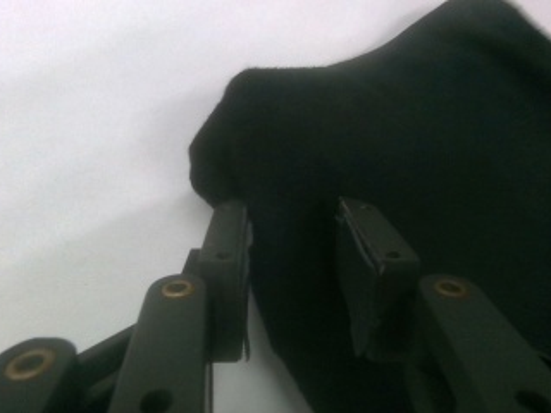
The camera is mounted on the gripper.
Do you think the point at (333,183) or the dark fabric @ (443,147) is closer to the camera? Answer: the point at (333,183)
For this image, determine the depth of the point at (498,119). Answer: 0.165 m
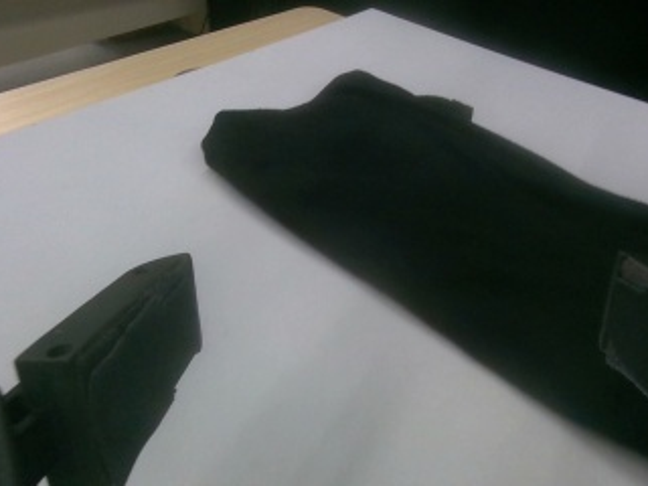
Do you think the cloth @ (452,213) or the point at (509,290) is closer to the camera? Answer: the point at (509,290)
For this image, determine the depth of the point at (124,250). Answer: 0.240 m
